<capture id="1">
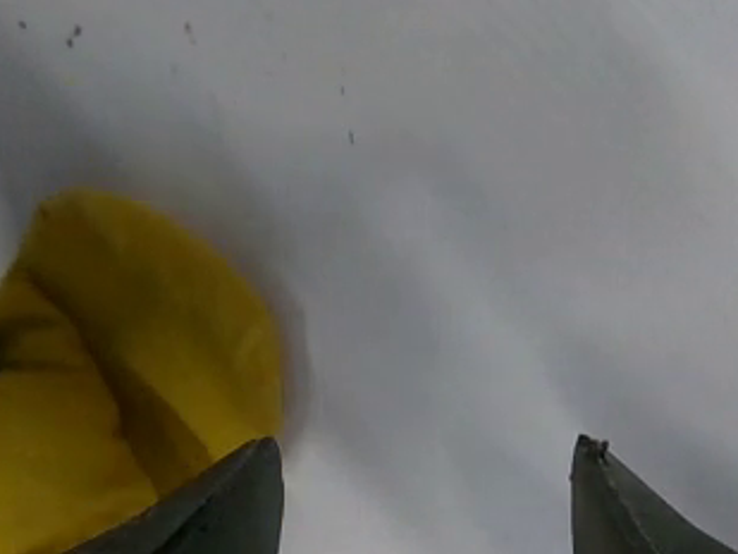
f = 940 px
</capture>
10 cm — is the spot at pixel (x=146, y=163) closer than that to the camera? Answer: no
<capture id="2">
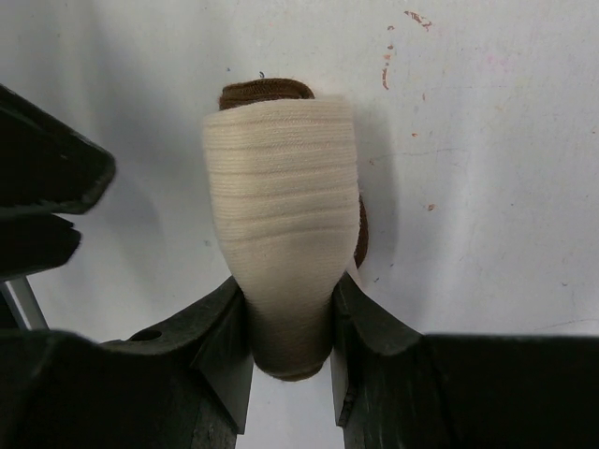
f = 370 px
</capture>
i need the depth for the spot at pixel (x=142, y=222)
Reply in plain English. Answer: I'd say 17.9 cm.
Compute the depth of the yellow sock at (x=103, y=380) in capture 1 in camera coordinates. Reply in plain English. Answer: I'd estimate 23.5 cm.
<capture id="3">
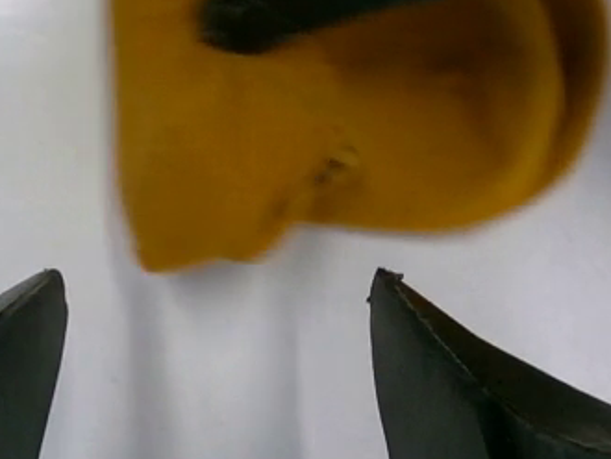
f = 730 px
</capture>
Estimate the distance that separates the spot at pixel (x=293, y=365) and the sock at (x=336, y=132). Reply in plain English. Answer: Estimated: 7.9 cm.
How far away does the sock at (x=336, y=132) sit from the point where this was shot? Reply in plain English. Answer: 16.6 cm or so.
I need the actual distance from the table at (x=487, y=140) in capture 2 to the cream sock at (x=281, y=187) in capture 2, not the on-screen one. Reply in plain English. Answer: I'd say 7.2 cm.
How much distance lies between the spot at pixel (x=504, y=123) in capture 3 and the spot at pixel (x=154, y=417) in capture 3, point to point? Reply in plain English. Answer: Estimated: 12.9 cm.
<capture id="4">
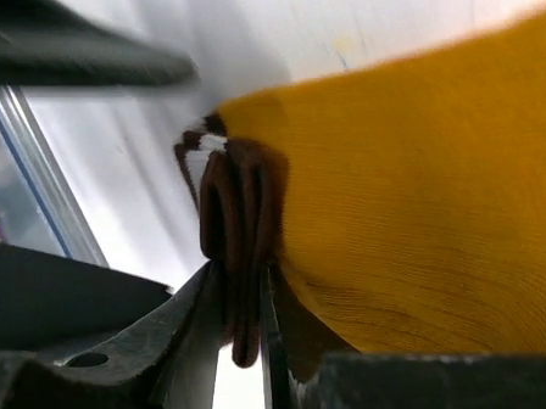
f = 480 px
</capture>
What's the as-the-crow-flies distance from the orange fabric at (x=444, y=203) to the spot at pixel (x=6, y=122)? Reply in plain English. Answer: ~35.4 cm
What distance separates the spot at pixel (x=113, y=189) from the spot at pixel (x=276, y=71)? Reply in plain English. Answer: The distance is about 16.0 cm.
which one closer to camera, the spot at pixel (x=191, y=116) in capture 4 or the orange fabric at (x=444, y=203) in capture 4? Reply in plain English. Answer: The orange fabric at (x=444, y=203) in capture 4, by the look of it.
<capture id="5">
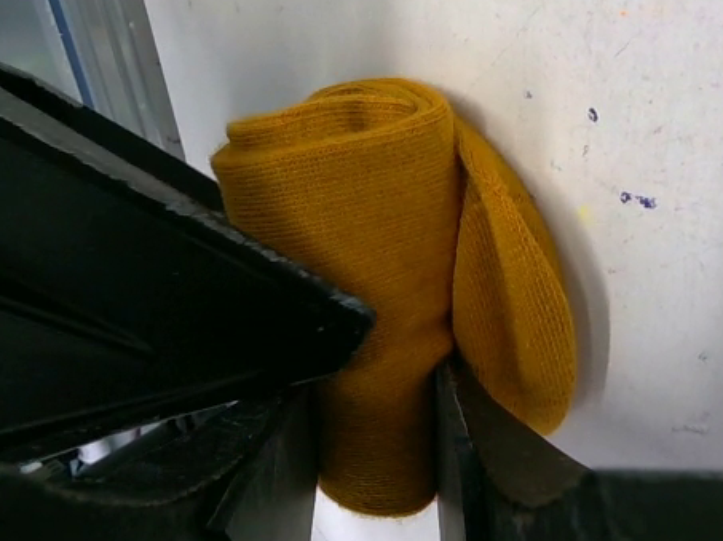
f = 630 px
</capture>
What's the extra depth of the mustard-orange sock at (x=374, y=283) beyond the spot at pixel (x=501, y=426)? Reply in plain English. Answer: My estimate is 2.4 cm.
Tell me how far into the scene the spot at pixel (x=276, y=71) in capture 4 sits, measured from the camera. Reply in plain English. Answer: About 12.7 cm.
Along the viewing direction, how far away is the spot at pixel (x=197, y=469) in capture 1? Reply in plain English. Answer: Roughly 22.7 cm from the viewpoint.
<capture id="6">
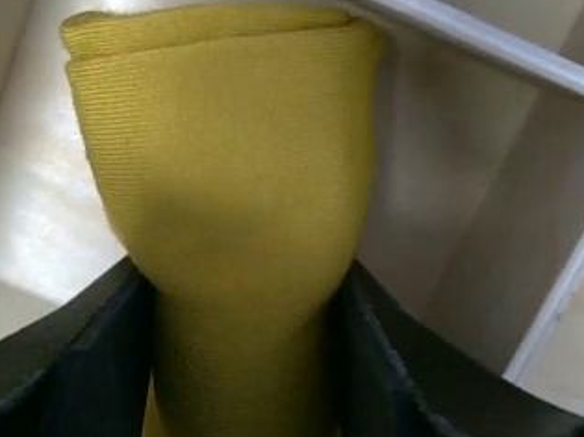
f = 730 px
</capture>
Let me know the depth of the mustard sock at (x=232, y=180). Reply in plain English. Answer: The camera is 11.5 cm from the mustard sock at (x=232, y=180).
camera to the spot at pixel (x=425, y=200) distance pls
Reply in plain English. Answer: 16.0 cm or so.
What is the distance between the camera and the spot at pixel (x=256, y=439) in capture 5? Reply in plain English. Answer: It's roughly 8.9 cm from the lens.
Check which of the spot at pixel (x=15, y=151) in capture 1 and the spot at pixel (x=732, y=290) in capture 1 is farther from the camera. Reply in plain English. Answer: The more distant is the spot at pixel (x=15, y=151) in capture 1.
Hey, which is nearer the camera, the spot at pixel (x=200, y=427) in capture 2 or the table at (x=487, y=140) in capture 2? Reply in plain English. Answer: The spot at pixel (x=200, y=427) in capture 2 is the nearer one.
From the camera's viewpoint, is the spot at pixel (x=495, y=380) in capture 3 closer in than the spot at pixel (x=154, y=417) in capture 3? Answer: yes
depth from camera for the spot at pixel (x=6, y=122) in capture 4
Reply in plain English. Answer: Roughly 35.5 cm from the viewpoint.
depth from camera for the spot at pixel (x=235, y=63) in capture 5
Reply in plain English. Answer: It's 18.5 cm away.
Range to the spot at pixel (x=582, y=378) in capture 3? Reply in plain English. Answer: Depth: 23.2 cm.
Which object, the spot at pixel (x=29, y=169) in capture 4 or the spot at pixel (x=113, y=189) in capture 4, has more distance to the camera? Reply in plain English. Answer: My answer is the spot at pixel (x=29, y=169) in capture 4.
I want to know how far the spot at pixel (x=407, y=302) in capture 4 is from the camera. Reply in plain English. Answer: Estimated at 11.3 cm.
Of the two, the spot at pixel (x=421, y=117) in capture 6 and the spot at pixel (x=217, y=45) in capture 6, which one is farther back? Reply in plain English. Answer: Farther: the spot at pixel (x=421, y=117) in capture 6
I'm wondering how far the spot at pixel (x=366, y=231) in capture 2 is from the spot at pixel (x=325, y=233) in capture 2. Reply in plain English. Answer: Straight line: 4.7 cm.
